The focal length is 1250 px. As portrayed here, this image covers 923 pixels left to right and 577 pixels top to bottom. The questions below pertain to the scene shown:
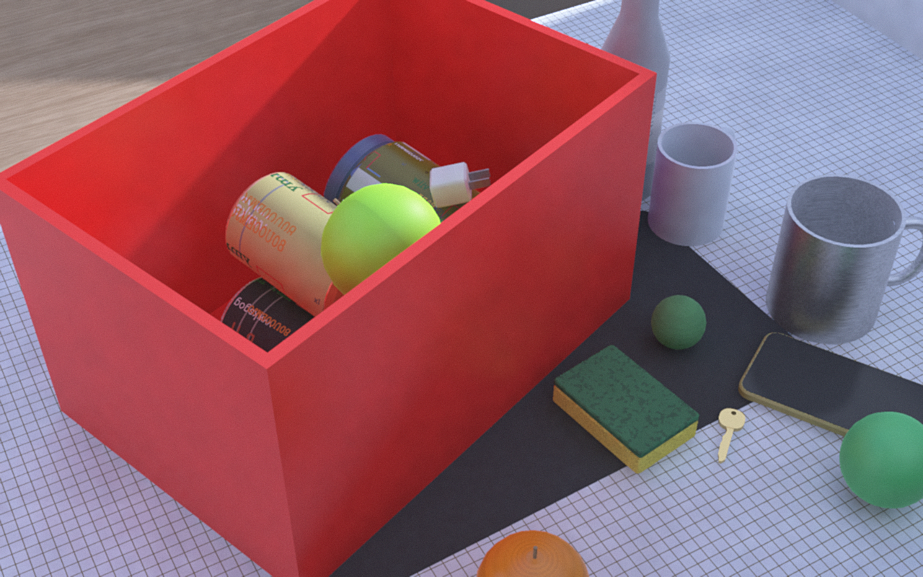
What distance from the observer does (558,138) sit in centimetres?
83.2

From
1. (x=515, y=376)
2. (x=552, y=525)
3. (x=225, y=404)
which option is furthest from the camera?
(x=515, y=376)

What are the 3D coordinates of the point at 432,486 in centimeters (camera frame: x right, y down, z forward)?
(-2.1, 14.2, 89.4)

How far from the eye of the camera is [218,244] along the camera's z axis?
99.2 cm

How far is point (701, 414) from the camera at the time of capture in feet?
3.10

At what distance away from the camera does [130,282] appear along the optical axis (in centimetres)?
73.4

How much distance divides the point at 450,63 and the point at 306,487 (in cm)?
40.5

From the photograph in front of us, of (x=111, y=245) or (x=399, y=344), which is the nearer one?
(x=399, y=344)

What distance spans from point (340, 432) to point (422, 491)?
5.66 inches

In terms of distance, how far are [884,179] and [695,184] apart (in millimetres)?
229

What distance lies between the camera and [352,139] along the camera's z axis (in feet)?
3.51

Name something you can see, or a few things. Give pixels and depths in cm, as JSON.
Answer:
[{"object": "charger", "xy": [456, 184], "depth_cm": 89.6}, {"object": "mug", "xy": [833, 273], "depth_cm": 95.1}]

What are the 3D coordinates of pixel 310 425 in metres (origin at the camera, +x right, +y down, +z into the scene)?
(-0.089, 0.081, 0.737)

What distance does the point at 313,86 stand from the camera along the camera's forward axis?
997mm

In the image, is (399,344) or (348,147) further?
(348,147)

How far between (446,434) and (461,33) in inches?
12.72

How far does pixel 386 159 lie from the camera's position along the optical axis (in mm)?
947

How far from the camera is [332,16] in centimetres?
97.8
